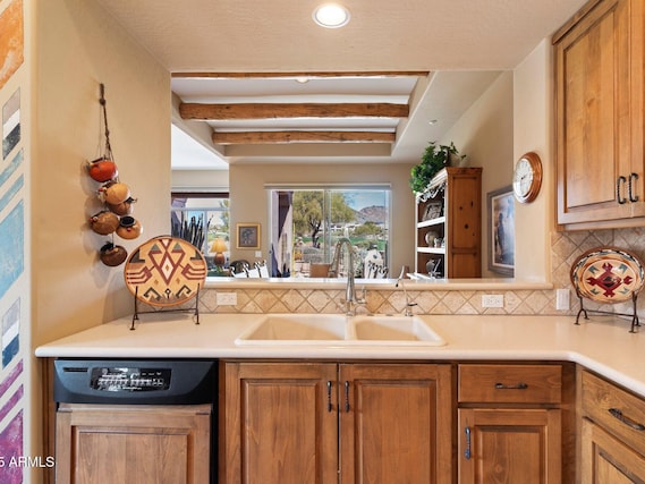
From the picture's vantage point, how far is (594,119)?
1407 millimetres

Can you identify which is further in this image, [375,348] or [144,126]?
[144,126]

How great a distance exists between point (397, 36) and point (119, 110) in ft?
4.47

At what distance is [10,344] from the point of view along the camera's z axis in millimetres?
1278

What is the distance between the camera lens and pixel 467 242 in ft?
10.4

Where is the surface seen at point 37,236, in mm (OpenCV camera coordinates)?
(-996, -20, 1290)

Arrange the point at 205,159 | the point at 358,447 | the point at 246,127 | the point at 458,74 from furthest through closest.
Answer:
the point at 205,159, the point at 246,127, the point at 458,74, the point at 358,447

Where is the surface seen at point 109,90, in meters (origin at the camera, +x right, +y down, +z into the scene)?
(-0.95, -0.68, 1.63)

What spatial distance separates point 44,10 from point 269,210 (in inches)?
187

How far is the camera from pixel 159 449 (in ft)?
4.08

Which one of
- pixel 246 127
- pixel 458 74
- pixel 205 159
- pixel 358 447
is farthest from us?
pixel 205 159

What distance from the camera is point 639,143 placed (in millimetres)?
1187

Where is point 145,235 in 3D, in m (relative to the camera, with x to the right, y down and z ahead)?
(-0.93, -0.04, 1.91)

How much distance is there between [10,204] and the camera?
50.3 inches

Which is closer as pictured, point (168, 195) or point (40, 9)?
point (40, 9)

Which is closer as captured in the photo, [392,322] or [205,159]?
[392,322]

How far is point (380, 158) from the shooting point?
5470 millimetres

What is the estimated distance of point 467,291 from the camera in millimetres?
1770

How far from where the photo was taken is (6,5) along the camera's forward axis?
1289 mm

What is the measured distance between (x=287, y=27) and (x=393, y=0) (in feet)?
1.65

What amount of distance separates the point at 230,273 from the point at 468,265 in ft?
10.2

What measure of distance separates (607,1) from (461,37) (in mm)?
566

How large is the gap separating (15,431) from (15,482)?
0.18 m
